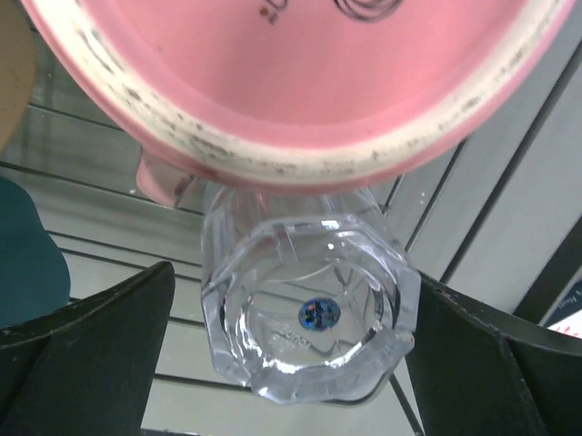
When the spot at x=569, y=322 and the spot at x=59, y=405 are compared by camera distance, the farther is the spot at x=569, y=322.
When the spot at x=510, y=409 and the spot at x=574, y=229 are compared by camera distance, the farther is the spot at x=574, y=229.
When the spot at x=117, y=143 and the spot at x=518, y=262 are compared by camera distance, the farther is the spot at x=518, y=262.
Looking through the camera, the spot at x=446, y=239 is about 23 cm away.
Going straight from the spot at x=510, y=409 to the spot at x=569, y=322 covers 23 cm.
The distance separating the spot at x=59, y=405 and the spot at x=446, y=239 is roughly 22 cm.
